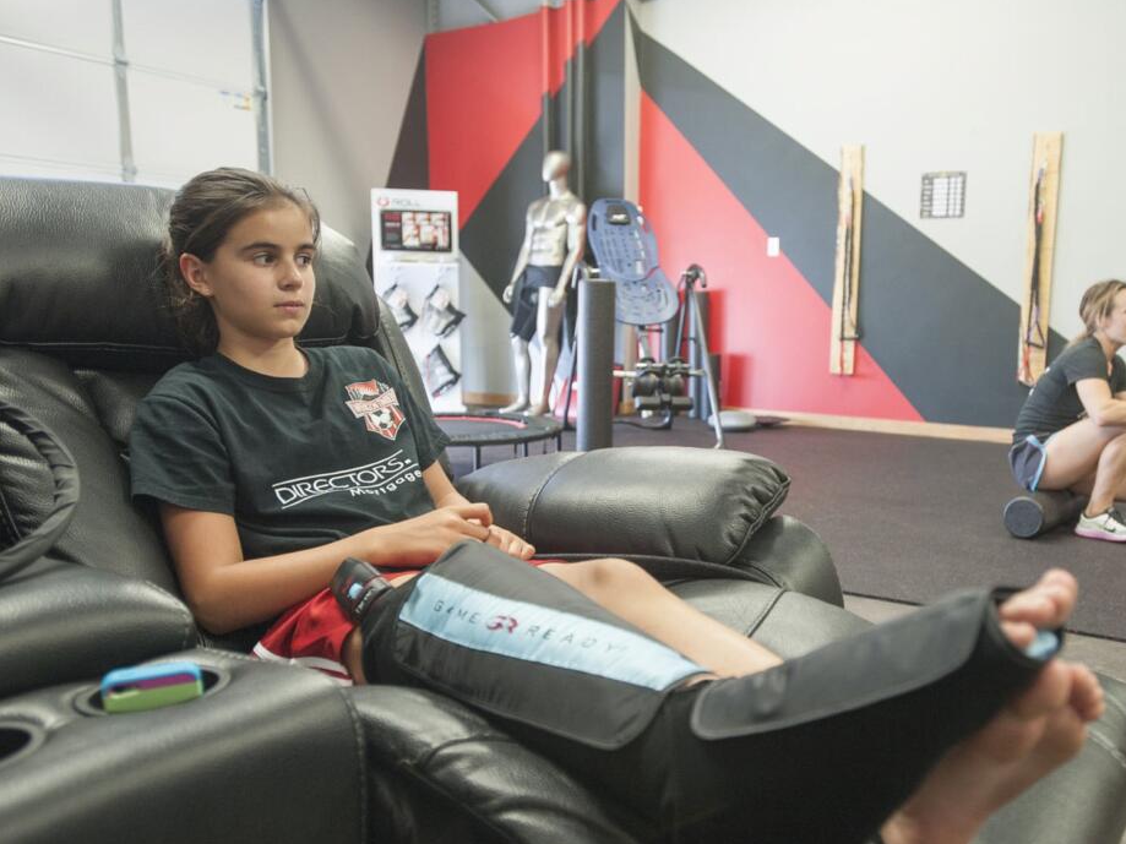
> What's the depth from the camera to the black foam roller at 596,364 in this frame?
About 472.6 centimeters from the camera.
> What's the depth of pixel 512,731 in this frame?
About 148.2 centimeters from the camera.
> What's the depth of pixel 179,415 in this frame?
About 198.3 centimeters from the camera.
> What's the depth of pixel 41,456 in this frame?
About 168.0 centimeters from the camera.
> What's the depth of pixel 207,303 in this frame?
About 216.7 centimeters from the camera.
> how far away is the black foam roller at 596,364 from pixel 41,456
roughly 313.1 centimeters
